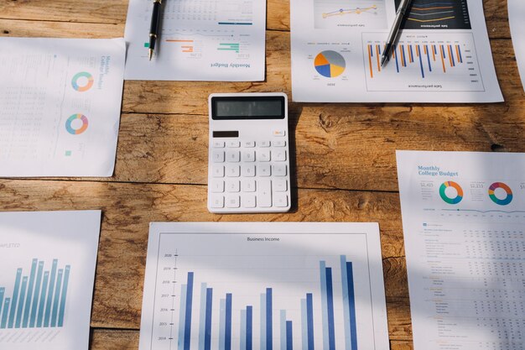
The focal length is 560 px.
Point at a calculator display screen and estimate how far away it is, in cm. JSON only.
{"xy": [247, 107], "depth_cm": 74.7}
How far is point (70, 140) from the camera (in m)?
0.745
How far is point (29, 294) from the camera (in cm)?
68.7
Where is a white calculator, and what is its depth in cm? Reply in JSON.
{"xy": [248, 154], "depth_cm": 73.4}
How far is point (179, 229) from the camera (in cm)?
71.4
